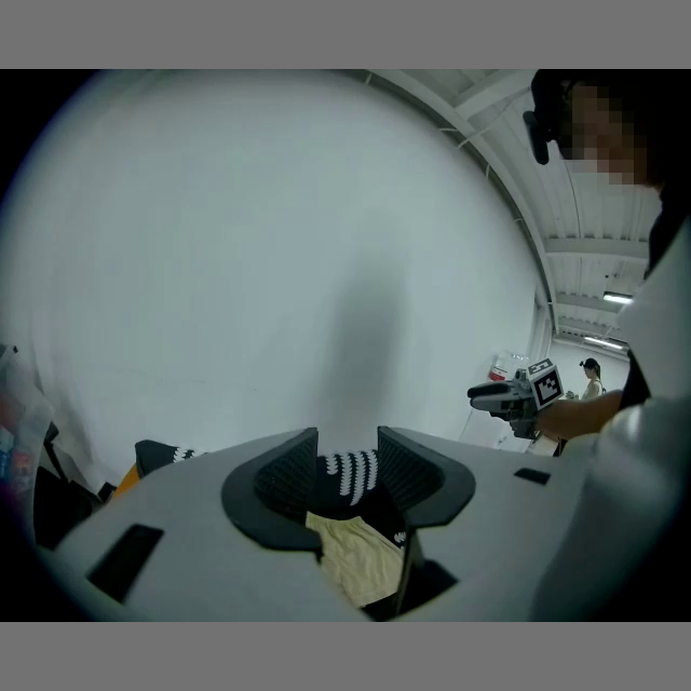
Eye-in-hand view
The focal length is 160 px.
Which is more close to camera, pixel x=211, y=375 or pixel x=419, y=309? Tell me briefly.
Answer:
Of pixel x=211, y=375 and pixel x=419, y=309, nearest the camera position is pixel x=211, y=375.
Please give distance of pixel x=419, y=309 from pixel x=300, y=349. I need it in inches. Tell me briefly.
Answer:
The actual distance between pixel x=419, y=309 and pixel x=300, y=349 is close to 19.6 inches.
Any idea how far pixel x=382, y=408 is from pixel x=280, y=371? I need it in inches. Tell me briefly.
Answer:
The actual distance between pixel x=382, y=408 and pixel x=280, y=371 is close to 17.8 inches.
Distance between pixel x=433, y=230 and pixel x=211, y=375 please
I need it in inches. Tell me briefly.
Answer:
Taking depth into account, pixel x=433, y=230 and pixel x=211, y=375 are 40.6 inches apart.
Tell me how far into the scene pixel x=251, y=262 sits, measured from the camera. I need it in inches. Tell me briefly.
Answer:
The z-distance from the camera to pixel x=251, y=262 is 15.6 inches.
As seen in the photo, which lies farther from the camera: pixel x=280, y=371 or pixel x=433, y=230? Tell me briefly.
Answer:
From the camera's viewpoint, the farther of pixel x=280, y=371 and pixel x=433, y=230 is pixel x=433, y=230.
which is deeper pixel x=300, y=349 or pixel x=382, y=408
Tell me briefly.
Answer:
Checking pixel x=300, y=349 against pixel x=382, y=408, the farther from the camera turns out to be pixel x=382, y=408.
